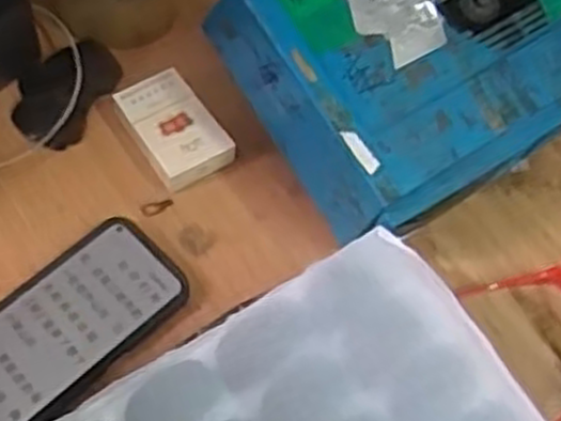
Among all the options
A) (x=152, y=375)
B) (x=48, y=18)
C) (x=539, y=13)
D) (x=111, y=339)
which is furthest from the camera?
(x=48, y=18)

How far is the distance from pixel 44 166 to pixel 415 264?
0.961 ft

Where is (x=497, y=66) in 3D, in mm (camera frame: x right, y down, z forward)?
(143, -97, 574)

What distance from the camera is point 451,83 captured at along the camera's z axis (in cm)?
56.1

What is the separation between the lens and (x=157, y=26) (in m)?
0.685

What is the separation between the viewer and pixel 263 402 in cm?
44.8

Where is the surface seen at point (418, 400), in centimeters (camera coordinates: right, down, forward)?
(6.9, 9.6, 45.3)

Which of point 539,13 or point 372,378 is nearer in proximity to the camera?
point 372,378

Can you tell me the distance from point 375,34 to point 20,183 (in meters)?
0.276

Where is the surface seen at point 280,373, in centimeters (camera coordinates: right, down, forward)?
(-0.1, 8.5, 45.4)

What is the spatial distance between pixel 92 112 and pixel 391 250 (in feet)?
0.926

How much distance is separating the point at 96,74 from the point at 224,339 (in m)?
0.315

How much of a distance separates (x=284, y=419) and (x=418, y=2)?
0.292 metres

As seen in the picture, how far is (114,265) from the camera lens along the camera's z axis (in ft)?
1.881

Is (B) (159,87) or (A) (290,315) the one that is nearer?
(A) (290,315)

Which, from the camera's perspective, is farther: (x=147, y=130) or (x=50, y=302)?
(x=147, y=130)

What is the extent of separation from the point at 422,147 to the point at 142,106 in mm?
217

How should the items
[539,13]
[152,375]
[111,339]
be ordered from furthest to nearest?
[539,13] > [111,339] > [152,375]

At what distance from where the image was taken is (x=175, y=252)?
0.597 metres

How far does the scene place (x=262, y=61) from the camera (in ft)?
1.832

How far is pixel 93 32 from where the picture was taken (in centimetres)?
67.9

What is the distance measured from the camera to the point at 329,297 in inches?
18.45

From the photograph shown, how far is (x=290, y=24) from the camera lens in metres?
0.547
